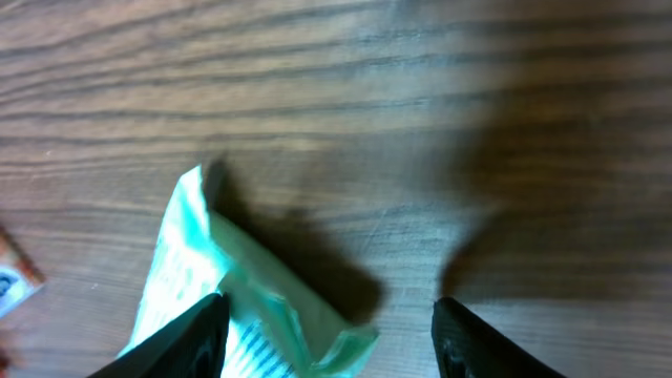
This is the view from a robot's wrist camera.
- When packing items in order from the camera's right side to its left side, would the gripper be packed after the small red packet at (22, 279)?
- no
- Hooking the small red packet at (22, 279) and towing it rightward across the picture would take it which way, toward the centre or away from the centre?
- toward the centre
